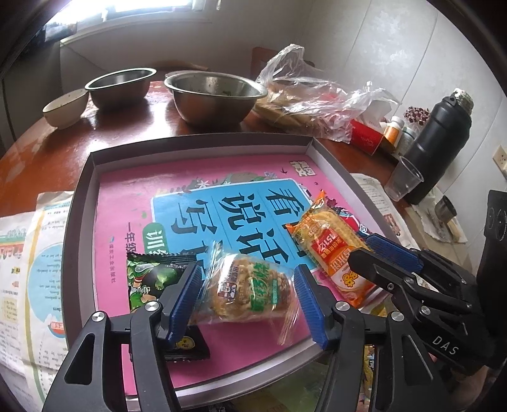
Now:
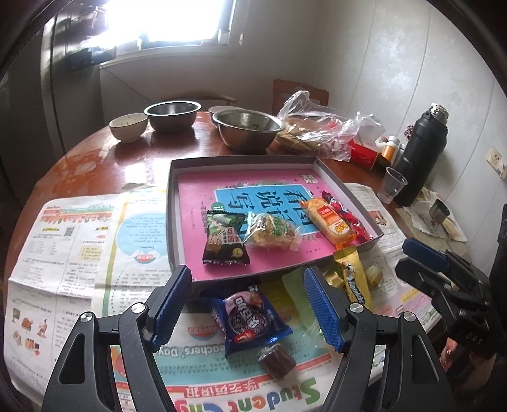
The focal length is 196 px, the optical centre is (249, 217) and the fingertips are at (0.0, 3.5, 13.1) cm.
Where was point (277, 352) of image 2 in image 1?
out of view
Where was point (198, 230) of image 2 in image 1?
[119, 287]
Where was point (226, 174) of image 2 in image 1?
[177, 166]
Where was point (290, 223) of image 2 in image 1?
[280, 267]
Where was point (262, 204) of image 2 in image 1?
[230, 222]
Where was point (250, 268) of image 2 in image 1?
[211, 366]
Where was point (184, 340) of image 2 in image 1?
out of view
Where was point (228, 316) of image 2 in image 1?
out of view
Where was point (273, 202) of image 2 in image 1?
[249, 216]
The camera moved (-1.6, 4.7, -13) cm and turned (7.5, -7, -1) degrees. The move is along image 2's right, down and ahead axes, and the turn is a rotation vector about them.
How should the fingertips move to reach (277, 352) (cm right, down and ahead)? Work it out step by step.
Match in image 1: out of view, so can't triangulate
Estimated depth ≈ 14.7 cm
Right of the camera ≈ 2.6 cm
Down from the camera ≈ 12.3 cm
Offset = (right, down, depth) - fingertips = (2.6, 12.3, 14.7) - (0.0, 3.5, 13.1) = (2.6, 8.8, 1.6) cm
If I closed now, would that point be between the fingertips? no
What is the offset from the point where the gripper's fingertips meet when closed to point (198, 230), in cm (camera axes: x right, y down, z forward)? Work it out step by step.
Match in image 1: (119, 287)
Lens distortion: too large to triangulate
Estimated depth ≈ 24.9 cm
Right of the camera ≈ -6.6 cm
Down from the camera ≈ 1.8 cm
Offset = (right, down, depth) - fingertips = (-6.6, 1.8, 24.9) - (0.0, 3.5, 13.1) = (-6.6, -1.7, 11.8) cm
If I closed now, would that point be between the fingertips? no
